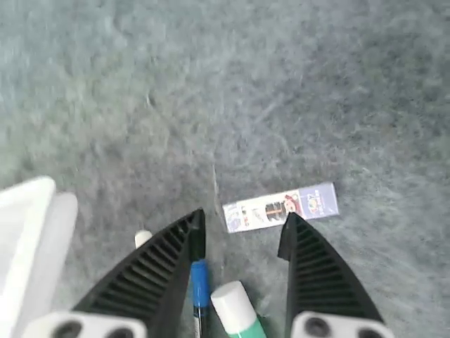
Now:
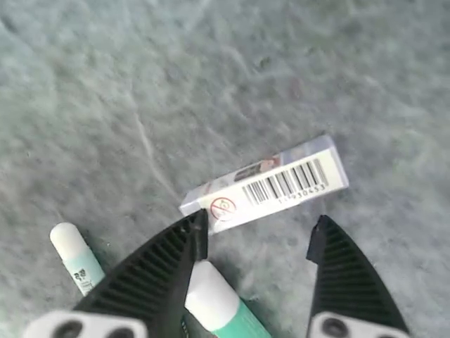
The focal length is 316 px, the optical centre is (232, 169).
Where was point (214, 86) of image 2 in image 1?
[265, 156]
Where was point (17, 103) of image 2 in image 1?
[140, 147]
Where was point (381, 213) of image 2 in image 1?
[372, 265]
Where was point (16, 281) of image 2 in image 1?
[94, 272]
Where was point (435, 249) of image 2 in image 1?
[414, 304]
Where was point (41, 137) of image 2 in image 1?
[148, 171]
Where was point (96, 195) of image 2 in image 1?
[171, 215]
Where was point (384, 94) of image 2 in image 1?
[377, 178]
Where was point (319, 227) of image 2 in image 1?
on the gripper
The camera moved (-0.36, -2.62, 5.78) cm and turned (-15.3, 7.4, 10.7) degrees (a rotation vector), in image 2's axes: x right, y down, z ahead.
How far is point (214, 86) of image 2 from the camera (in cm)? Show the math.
Match in image 1: (265, 156)
Lens distortion: small
Without the rotation = (265, 156) rotated by (15.3, -7.4, -10.7) degrees = (213, 67)
Shift in y = 67 - 86 = -19 px
Pixels from centre = 67 - 169 = -102 px
Depth = (focal length * move down - pixels from centre * move ahead) / shift = (316 * (-2.62) - (-102) * 5.78) / (-19) = (-827.92 - (-589.56)) / (-19) = -238.36 / (-19) = 12.5 cm
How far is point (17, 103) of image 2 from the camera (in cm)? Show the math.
Match in image 1: (140, 147)
Lens distortion: small
Without the rotation = (140, 147) rotated by (15.3, -7.4, -10.7) degrees = (77, 79)
Shift in x = 77 - 17 = 60 px
Pixels from centre = 77 - 232 = -155 px
Depth = (focal length * move right - pixels from centre * move ahead) / shift = (316 * (-0.36) - (-155) * 5.78) / 60 = (-113.76 - (-895.9)) / 60 = 782.14 / 60 = 13.0 cm
